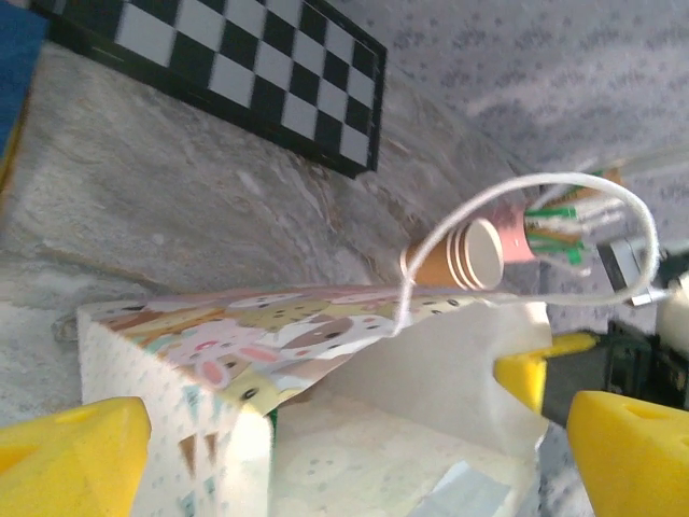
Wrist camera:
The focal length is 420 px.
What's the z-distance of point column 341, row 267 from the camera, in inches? Its depth is about 20.6 in.
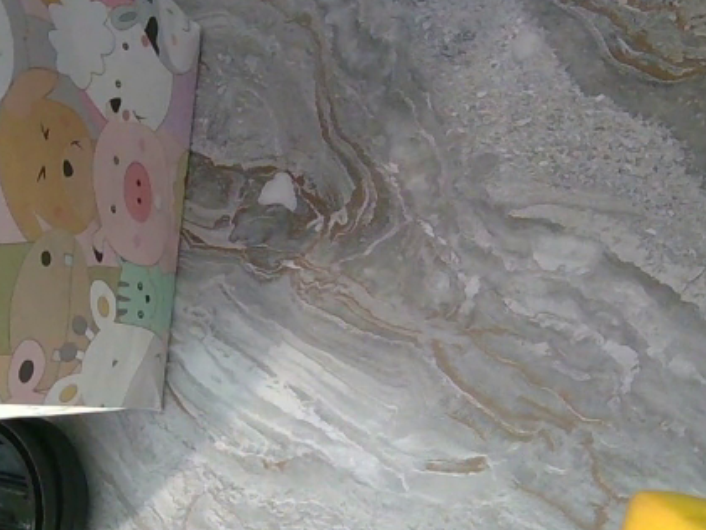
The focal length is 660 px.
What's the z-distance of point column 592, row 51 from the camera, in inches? Its depth is about 10.9 in.
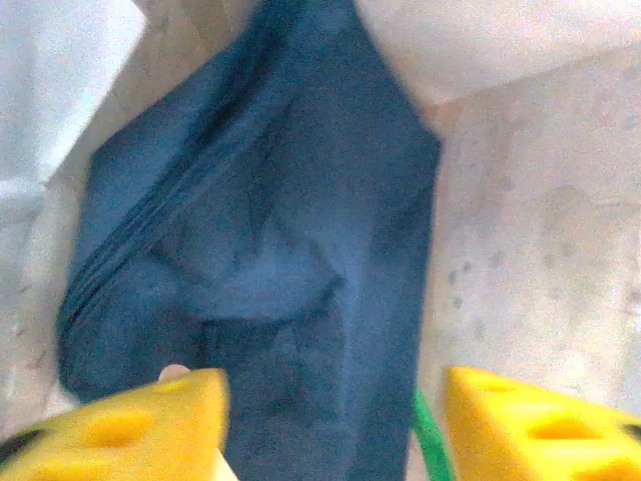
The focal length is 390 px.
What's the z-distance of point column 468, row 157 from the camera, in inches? Its depth is about 12.4 in.
